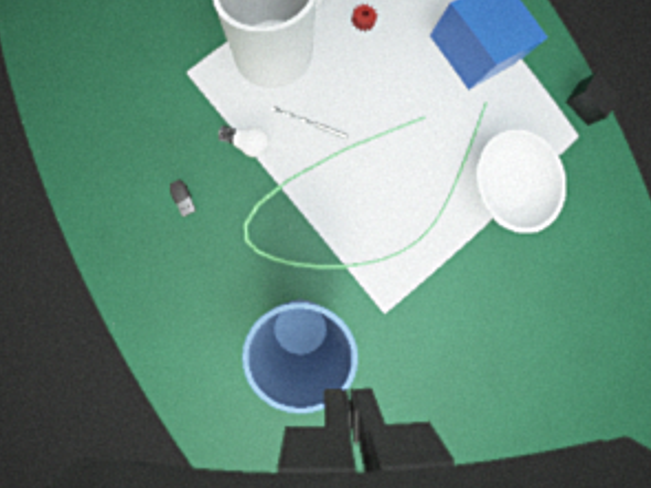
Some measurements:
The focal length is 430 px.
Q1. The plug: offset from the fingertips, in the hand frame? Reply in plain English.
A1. Head 12.4 centimetres left, 10.3 centimetres up and 17.9 centimetres forward.

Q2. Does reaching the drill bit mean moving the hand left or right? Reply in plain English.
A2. Should be left.

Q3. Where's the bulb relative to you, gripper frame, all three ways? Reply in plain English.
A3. 6.9 centimetres left, 14.6 centimetres up and 16.7 centimetres forward in the hand's frame.

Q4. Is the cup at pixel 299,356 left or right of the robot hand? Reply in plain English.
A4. Left, judging by the image.

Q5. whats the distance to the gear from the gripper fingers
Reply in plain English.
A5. It measures 31.7 centimetres.

